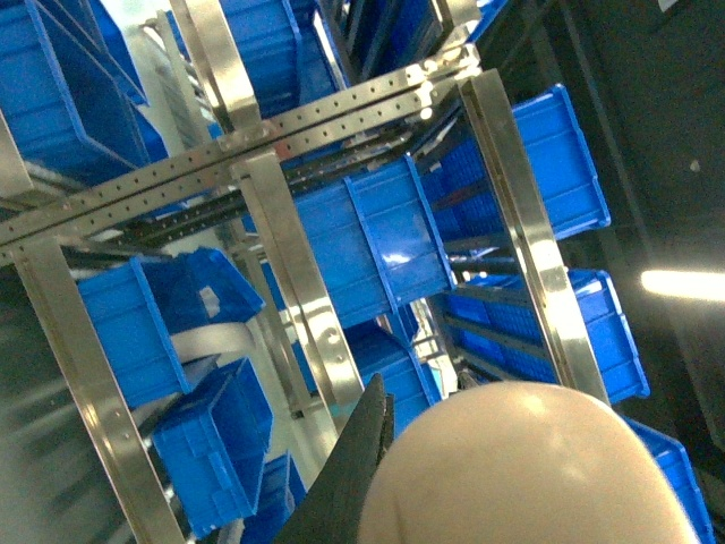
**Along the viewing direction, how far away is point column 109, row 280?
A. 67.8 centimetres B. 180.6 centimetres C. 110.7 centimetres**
C

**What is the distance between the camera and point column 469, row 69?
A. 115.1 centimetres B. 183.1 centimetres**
A

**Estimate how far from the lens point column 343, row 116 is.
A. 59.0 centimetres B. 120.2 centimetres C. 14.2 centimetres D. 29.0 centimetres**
B

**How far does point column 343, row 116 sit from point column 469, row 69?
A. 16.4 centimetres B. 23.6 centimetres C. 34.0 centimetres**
C

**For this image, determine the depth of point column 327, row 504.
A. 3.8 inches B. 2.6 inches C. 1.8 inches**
B

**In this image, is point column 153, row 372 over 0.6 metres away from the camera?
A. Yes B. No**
A

